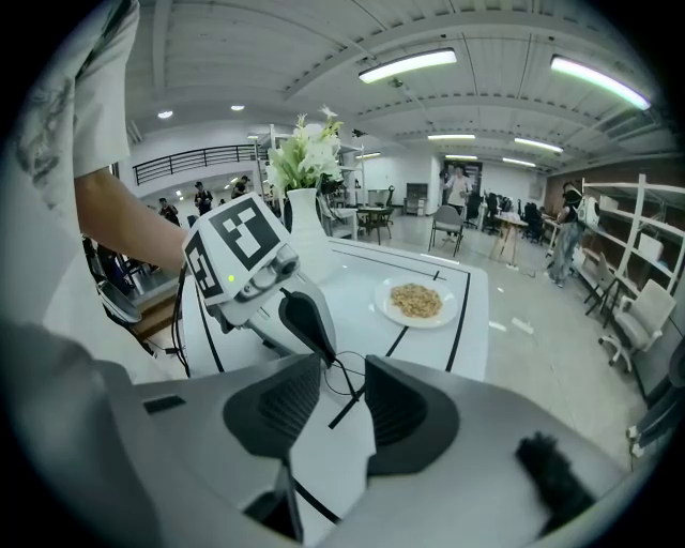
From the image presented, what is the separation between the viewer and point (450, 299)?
0.269 metres

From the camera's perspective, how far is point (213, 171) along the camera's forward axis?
3.940m

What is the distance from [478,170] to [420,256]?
5809 millimetres

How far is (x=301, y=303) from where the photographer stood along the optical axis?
187 mm

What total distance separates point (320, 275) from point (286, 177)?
0.226 metres

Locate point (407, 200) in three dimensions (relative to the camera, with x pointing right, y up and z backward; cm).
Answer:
(192.5, 235.2, -466.5)

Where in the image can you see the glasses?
(353, 377)

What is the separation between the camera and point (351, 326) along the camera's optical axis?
25.0 cm

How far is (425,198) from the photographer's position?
445.3cm

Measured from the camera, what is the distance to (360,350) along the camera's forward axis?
8.27 inches

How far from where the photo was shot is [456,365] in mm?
168

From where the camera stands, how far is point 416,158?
4086mm

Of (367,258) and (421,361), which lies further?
(367,258)

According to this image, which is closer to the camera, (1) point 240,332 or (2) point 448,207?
(1) point 240,332

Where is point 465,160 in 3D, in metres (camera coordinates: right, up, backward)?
(3.611, 3.502, -3.613)

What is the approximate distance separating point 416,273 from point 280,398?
385mm

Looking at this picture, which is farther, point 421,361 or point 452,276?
point 452,276

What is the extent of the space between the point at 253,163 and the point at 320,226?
647.9 cm
